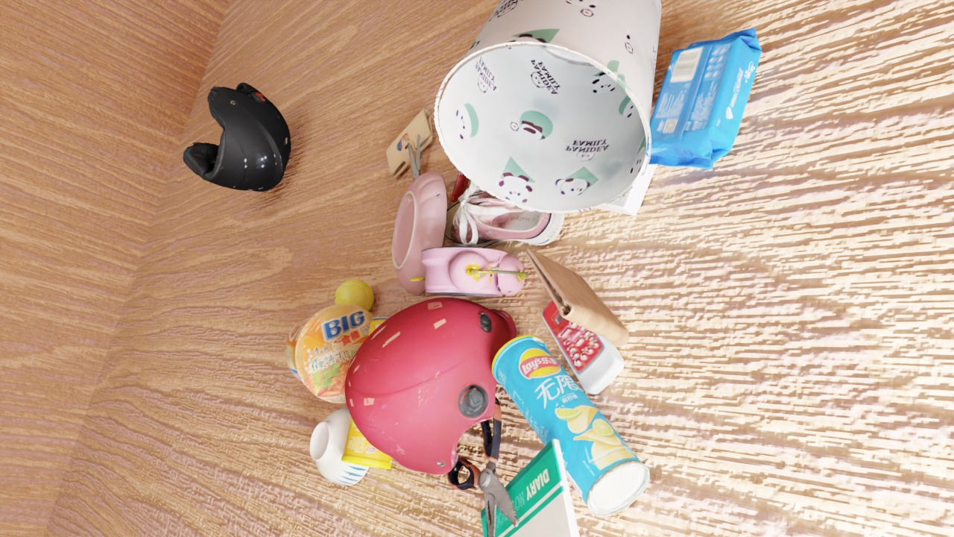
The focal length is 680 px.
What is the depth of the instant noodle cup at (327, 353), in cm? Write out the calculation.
Endpoints: (356, 305), (316, 397)
Real size ≈ 15.8 cm
Apparent size = √((356 - 316)² + (397 - 305)²) = 100 px
Depth = focal length · real size / apparent size = 680 · 15.8 / 100 = 107.4 cm
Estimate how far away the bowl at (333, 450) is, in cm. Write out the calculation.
Endpoints: (328, 415), (353, 485)
Real size ≈ 11.4 cm
Apparent size = √((353 - 328)² + (485 - 415)²) = 74 px
Depth = focal length · real size / apparent size = 680 · 11.4 / 74 = 104.8 cm
